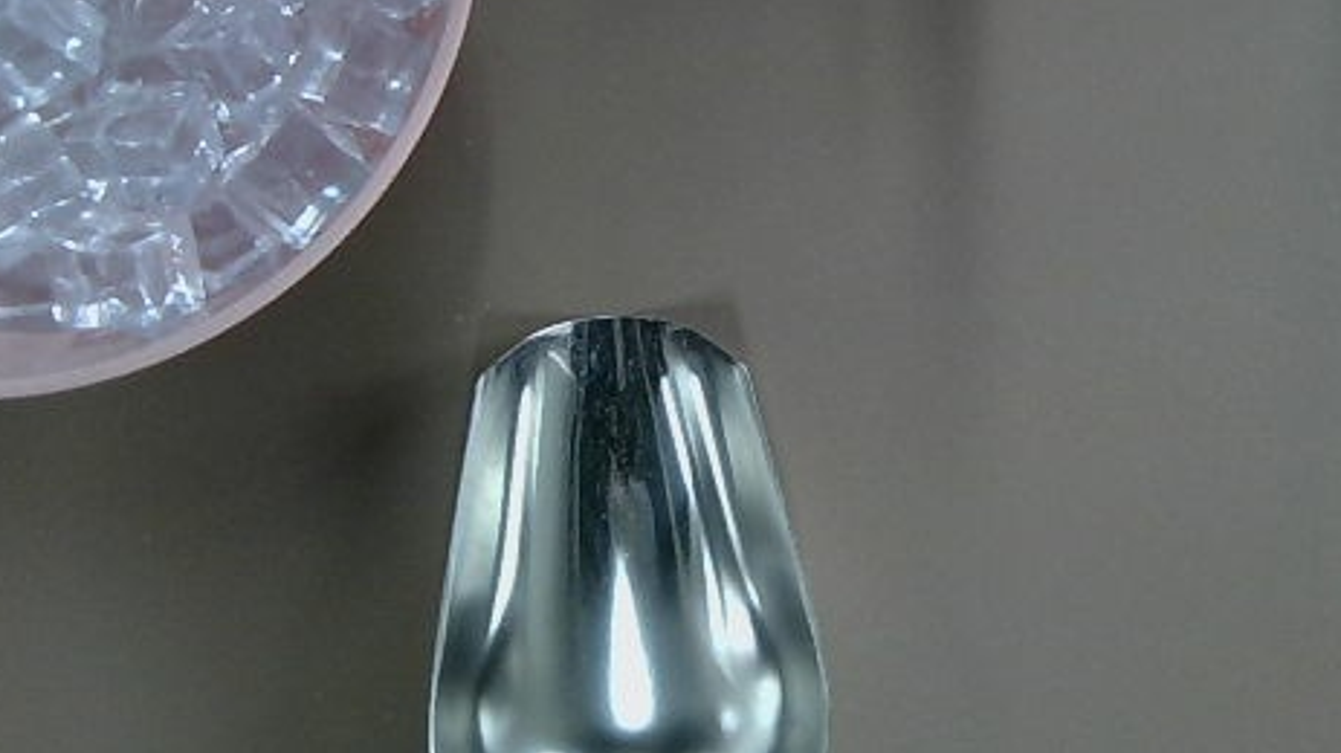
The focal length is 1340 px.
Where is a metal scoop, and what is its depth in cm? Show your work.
Position in the image: (627, 684)
Edge pixels: (441, 631), (812, 631)
Apparent size = 812 - 441 = 371 px
Physical size: about 9.2 cm
Depth = focal length * physical size / apparent size = 1340 * 9.2 / 371 = 33.2 cm
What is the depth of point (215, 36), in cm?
30.0
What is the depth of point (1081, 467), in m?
0.379
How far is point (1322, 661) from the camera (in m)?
0.386
